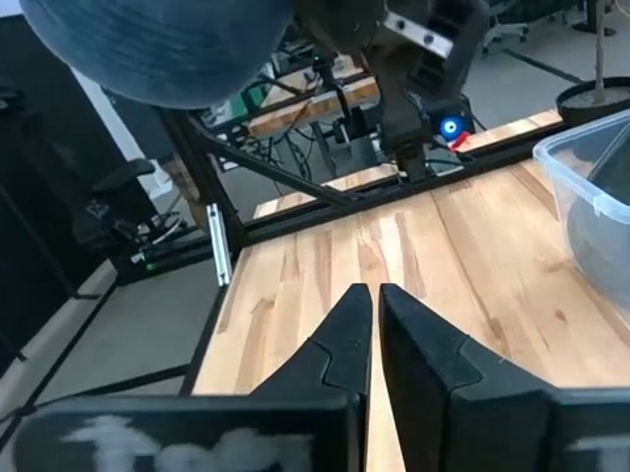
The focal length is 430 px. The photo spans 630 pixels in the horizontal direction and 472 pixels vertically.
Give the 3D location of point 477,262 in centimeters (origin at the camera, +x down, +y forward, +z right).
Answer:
(3.5, 55.3, 21.5)

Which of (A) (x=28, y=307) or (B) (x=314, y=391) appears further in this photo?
(A) (x=28, y=307)

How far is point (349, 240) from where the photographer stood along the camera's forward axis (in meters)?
0.72

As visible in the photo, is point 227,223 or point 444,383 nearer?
point 444,383

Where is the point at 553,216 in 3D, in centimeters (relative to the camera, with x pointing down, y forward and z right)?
(-2.7, 57.2, 33.2)

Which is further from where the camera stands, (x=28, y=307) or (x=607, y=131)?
(x=28, y=307)

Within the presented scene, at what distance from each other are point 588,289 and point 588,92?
0.39 m

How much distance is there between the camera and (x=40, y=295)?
289.9 cm

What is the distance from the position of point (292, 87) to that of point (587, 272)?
6.112ft

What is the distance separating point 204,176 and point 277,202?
0.22 m

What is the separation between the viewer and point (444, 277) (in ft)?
1.82

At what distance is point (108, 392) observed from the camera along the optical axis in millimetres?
2103

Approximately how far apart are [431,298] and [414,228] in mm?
172

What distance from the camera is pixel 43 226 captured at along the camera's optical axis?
300.5cm

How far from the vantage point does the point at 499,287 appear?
19.65 inches

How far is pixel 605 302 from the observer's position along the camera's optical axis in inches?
16.66

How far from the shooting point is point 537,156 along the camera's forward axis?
0.43 meters

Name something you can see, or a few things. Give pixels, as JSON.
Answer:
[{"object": "hat", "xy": [160, 46]}]
